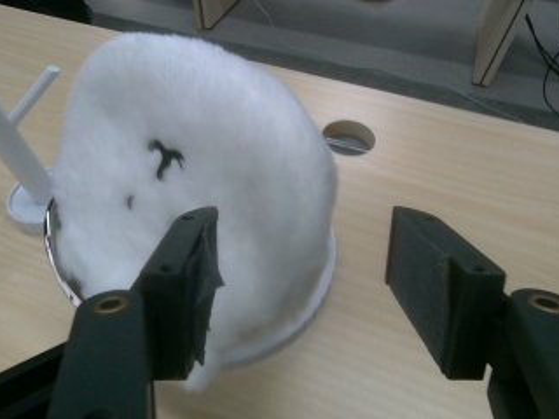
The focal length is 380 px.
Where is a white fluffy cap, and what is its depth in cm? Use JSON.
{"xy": [186, 175], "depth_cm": 15.4}
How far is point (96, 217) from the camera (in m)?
0.176
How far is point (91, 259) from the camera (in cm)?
17.4
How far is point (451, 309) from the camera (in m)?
0.075
